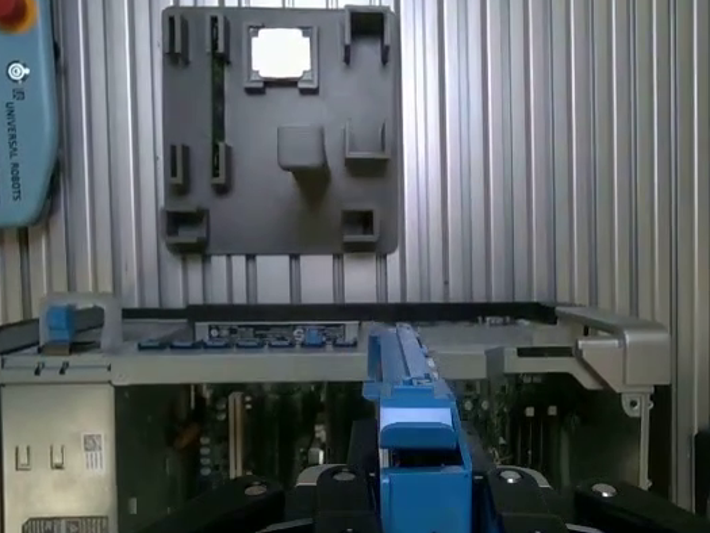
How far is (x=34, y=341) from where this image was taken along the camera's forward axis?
0.344m

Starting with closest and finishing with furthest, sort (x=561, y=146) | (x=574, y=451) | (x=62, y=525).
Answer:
1. (x=62, y=525)
2. (x=574, y=451)
3. (x=561, y=146)

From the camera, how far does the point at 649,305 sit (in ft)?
1.603

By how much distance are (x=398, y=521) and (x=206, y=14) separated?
472mm

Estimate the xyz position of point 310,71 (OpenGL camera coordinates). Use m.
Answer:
(-0.038, 0.169, -0.463)

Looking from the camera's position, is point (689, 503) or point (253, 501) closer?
point (253, 501)

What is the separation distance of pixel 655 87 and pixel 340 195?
31.4cm

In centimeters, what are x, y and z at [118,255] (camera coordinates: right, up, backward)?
(-20.9, 1.0, -47.7)

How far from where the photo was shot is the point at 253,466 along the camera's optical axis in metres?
0.468

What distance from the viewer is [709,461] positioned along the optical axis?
1.623ft

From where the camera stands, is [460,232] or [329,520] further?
[460,232]

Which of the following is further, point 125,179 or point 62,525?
point 125,179

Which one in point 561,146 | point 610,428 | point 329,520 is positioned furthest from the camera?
point 561,146

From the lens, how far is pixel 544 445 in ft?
1.549

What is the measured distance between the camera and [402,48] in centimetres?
48.2

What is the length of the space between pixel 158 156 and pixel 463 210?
0.908 ft

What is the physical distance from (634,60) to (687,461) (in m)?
0.389

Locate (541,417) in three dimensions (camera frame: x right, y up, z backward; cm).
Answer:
(16.8, -13.5, -46.8)

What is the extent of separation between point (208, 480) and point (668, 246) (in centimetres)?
47.1

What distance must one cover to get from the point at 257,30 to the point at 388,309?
10.50 inches

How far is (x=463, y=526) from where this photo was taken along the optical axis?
0.110 meters

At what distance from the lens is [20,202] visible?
17.21 inches

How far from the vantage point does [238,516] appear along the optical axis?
0.093m
